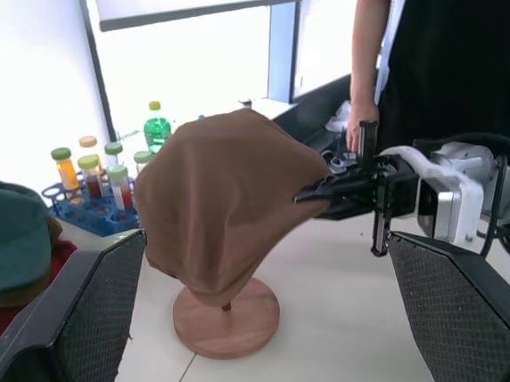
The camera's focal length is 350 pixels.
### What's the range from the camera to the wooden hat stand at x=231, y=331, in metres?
Estimated at 0.43 metres.

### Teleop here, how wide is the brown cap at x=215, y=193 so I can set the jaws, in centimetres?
I'd put it at 18 centimetres.

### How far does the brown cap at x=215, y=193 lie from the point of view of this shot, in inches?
About 12 inches.

